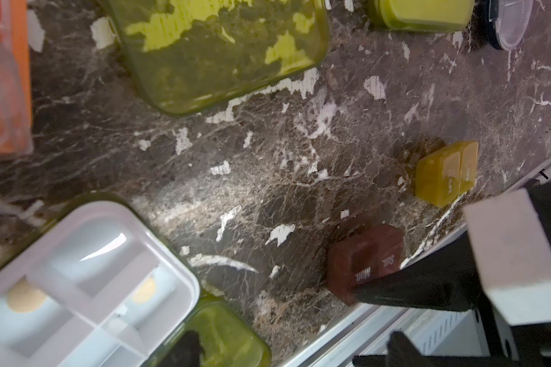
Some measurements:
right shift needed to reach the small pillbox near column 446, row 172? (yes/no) yes
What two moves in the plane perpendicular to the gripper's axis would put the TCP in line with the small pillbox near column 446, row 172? 12.2 centimetres to the right, 2.5 centimetres down
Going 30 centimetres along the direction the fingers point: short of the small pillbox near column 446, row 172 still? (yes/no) no
